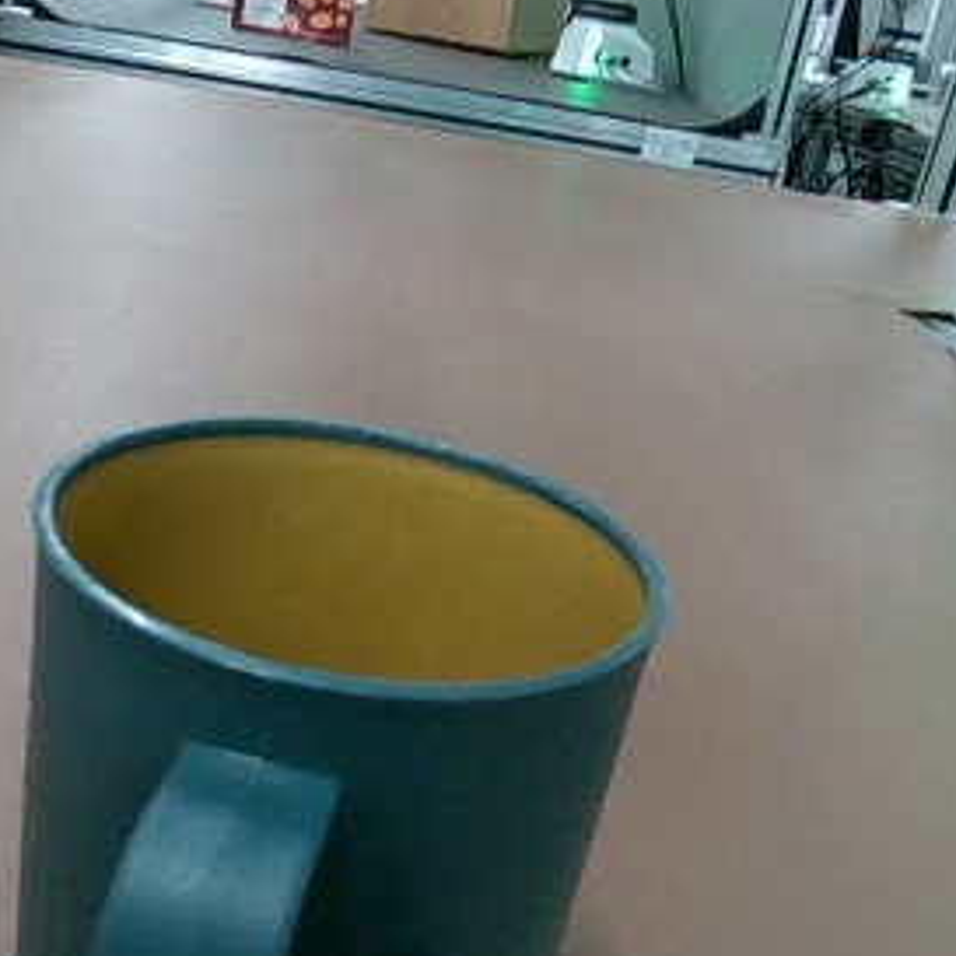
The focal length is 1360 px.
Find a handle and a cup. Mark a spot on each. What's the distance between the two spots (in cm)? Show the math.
Handle: pixel (218, 863), depth ≈ 12.1 cm
Cup: pixel (435, 642), depth ≈ 20.6 cm
Difference across the image ≈ 3.0 cm
Depth difference = 20.6 - 12.1 = 8.5 cm
Distance = √(difference across the image² + depth difference²) = √(3.0² + 8.5²) = 9.0 cm
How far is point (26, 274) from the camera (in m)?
0.631
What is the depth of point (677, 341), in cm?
70.1
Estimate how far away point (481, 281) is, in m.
0.765
